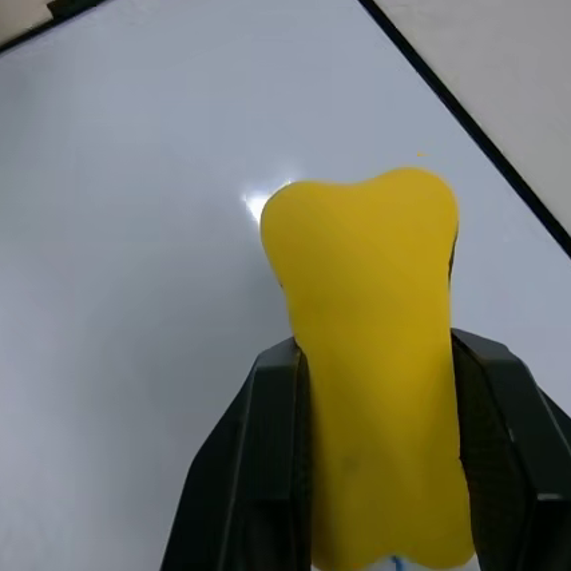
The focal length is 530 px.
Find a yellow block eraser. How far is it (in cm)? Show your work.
Pixel: (373, 385)
Opposite edges: (355, 183), (389, 557)
Size in the image = sqrt((389 - 355)^2 + (557 - 183)^2) = 376 px
Physical size ≈ 6.5 cm
Distance from the camera = focal length * physical size / size in the image = 530 * 6.5 / 376 = 9.2 cm
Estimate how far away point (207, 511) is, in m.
0.062
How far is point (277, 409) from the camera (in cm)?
7.2
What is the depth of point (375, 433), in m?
0.084
